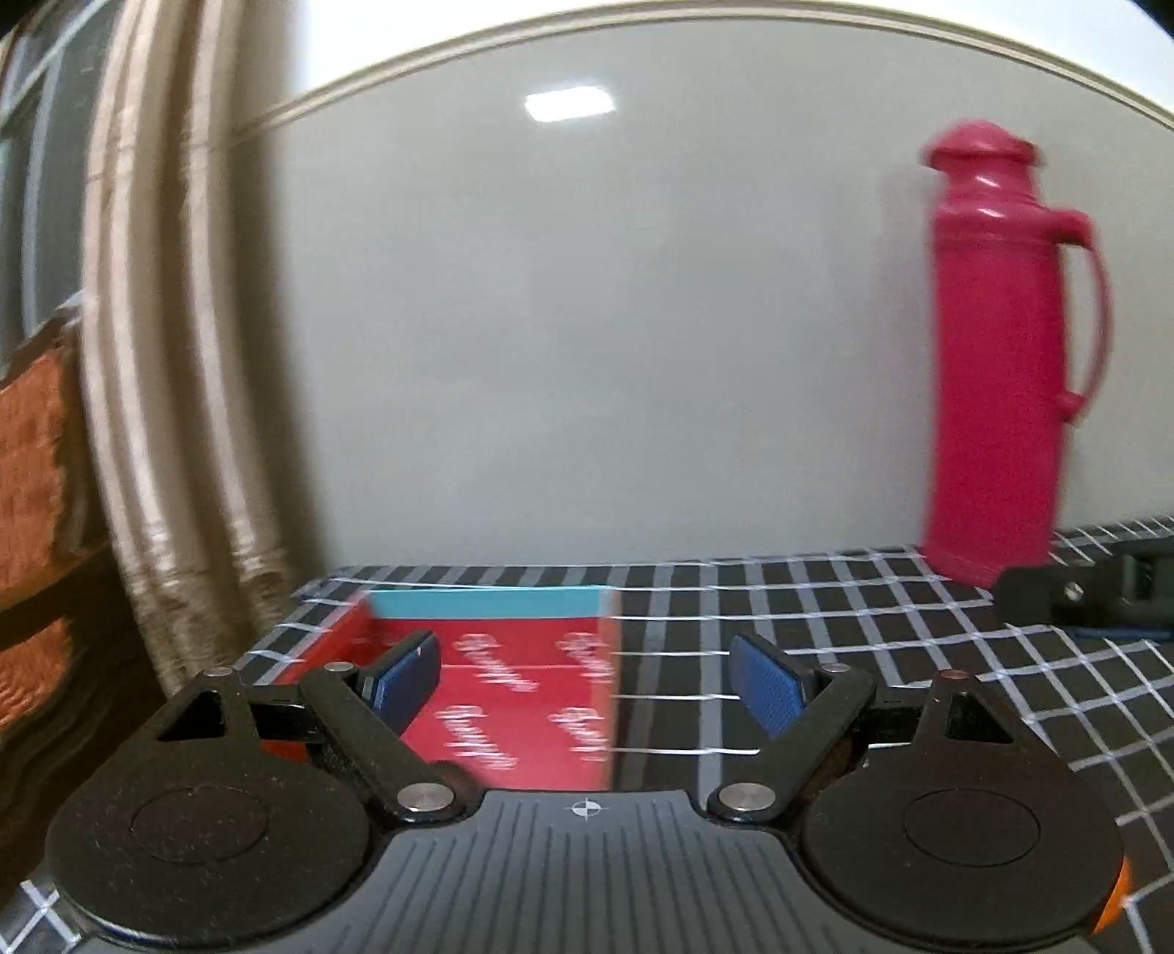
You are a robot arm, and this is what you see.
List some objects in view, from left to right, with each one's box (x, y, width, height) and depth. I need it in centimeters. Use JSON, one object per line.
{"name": "red cardboard box", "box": [277, 587, 341, 203], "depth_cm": 31.3}
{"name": "pink thermos jug", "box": [922, 122, 190, 464], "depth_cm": 31.7}

